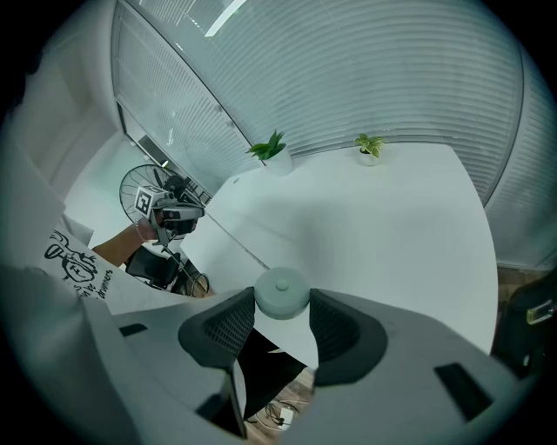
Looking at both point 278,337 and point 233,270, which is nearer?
point 278,337

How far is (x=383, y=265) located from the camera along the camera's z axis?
7.10 inches

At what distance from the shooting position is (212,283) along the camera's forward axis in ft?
1.272

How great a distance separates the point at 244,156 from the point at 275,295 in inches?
31.35

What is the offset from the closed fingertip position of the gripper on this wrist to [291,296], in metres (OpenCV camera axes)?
(0.019, 0.011, -0.001)

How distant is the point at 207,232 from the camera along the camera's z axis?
0.616m

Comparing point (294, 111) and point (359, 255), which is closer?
point (359, 255)

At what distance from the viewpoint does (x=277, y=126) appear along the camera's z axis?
1.629 feet

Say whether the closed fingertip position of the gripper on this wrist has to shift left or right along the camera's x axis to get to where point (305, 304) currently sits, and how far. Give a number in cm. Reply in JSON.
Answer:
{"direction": "right", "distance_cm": 3.0}

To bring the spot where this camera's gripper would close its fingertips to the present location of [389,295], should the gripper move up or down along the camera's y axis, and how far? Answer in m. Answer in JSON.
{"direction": "down", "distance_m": 0.056}

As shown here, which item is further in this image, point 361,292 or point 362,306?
point 361,292

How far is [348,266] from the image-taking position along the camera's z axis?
21.7 cm

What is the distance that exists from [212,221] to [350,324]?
722 millimetres

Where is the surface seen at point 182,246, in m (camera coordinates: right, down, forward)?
(-0.620, 0.146, 0.736)

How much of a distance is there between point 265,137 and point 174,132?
873 mm

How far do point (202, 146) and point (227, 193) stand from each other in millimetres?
454

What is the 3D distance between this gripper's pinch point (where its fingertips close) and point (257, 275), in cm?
23.1

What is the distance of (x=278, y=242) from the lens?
345mm

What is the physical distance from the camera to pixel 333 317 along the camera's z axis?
0.219 feet

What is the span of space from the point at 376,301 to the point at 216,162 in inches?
45.55

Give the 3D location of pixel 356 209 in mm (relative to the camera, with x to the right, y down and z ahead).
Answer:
(174, -31, 268)

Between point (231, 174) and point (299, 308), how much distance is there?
1.042m

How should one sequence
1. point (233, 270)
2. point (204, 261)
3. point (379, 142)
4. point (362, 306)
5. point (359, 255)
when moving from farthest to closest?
point (204, 261), point (233, 270), point (379, 142), point (359, 255), point (362, 306)

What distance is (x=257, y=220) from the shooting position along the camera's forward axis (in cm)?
44.9

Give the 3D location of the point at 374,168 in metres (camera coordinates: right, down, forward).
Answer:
(0.261, -0.151, 0.295)

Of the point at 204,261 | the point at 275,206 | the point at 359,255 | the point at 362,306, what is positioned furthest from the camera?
the point at 204,261

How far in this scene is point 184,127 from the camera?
0.690 meters
